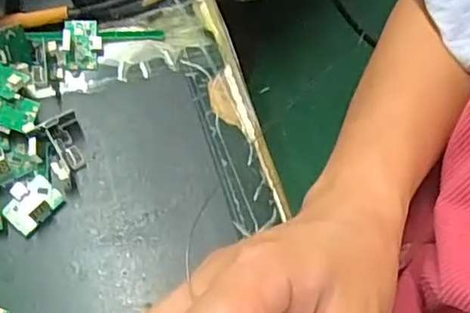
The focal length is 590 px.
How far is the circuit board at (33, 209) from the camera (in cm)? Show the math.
Endpoints: (8, 222), (50, 182)
Real size: about 3.2 cm
Apparent size = sqrt((50 - 8)^2 + (222 - 182)^2) = 58 px
Distance from the camera = focal length * real size / apparent size = 590 * 3.2 / 58 = 32.6 cm
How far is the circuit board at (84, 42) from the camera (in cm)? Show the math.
Endpoints: (81, 20), (81, 71)
Real size: about 3.2 cm
Apparent size = 71 - 20 = 51 px
Distance from the camera = focal length * real size / apparent size = 590 * 3.2 / 51 = 37.0 cm
